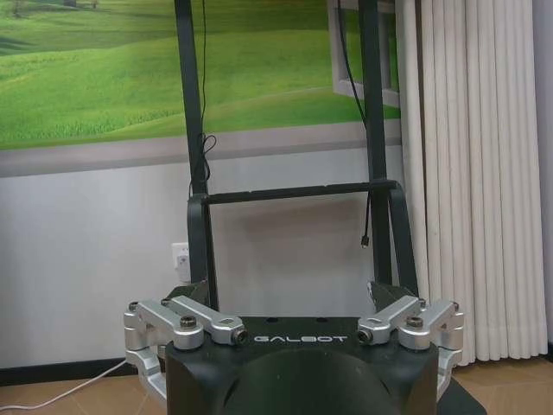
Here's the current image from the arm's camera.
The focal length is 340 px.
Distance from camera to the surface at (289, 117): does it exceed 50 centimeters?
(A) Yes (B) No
A

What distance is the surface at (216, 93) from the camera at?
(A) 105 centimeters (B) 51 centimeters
A

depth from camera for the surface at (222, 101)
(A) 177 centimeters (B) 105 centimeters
B

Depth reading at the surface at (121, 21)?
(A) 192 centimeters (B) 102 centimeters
B

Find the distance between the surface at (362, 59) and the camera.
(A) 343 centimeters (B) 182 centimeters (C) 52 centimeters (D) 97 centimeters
D

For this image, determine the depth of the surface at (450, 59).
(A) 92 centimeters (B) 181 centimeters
A

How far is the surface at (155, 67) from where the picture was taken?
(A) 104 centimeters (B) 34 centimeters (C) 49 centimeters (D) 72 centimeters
A

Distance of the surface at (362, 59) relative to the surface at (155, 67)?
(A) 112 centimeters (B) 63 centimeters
B

